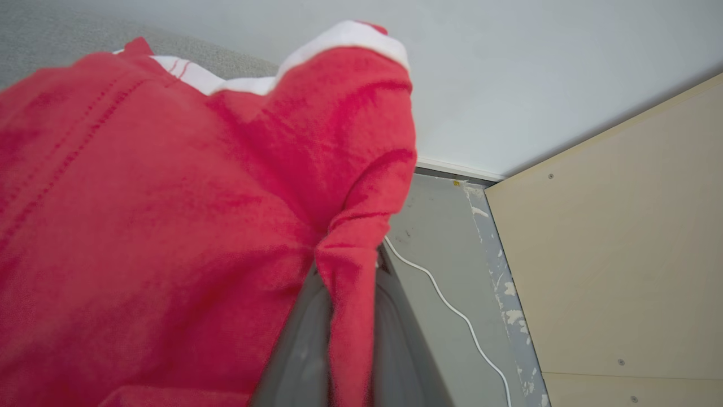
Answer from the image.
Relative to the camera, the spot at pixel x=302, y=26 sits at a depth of 13.5 in.
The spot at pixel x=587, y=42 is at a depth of 14.5 in.
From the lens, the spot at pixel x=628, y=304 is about 20.5 in away.
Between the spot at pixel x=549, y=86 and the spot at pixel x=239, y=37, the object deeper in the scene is the spot at pixel x=549, y=86.
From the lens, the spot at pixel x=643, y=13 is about 12.8 in away.
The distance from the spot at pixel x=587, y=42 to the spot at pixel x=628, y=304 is 19.2 in.
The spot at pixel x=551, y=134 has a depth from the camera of 21.7 in.
